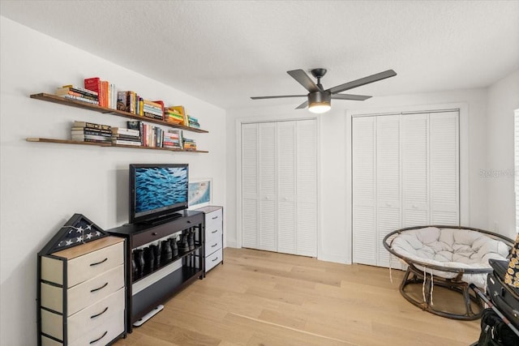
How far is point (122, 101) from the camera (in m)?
2.395
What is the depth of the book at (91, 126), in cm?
208.7
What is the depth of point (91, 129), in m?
2.064
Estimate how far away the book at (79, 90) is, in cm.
197.9
